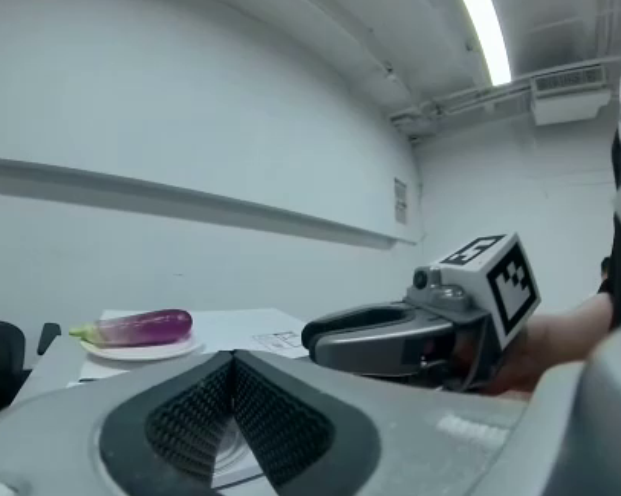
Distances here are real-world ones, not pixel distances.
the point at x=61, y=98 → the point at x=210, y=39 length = 107.5 centimeters
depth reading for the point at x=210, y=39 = 115.1 centimeters
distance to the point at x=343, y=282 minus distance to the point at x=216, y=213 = 97.6 centimeters
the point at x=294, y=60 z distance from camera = 173.1 centimeters
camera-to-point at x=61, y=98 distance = 56.8 centimeters
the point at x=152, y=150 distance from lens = 94.9 centimeters
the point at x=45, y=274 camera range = 66.0 centimeters
